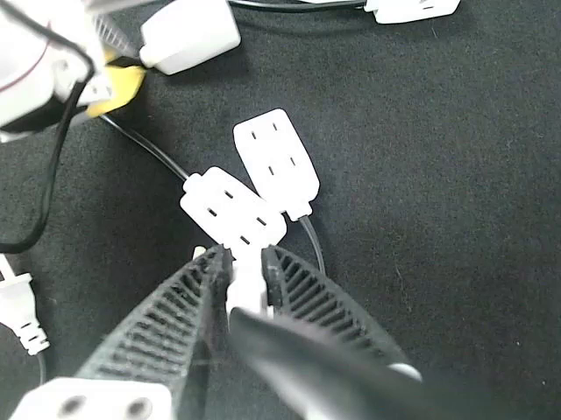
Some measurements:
vertically in the picture, does the white plastic socket block at pixel (272,150) go down or up to reach the white plug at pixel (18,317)? down
Moving the white plug toward the white plastic socket block at pixel (272,150): is that a move to the left or to the right in this view? right
Quick check: is the white plastic socket block at pixel (272,150) more than 7.6 cm wide? Answer yes or no. No.
